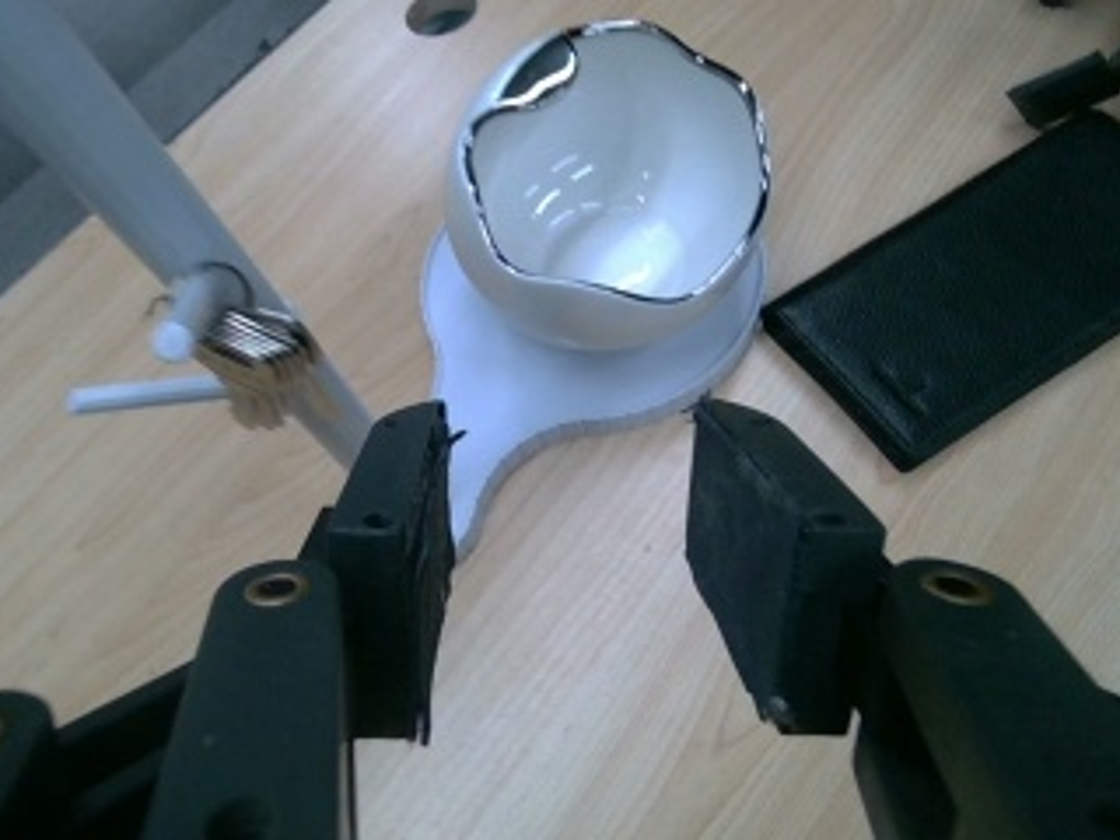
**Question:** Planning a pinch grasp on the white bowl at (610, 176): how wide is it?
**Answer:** ~12.1 cm

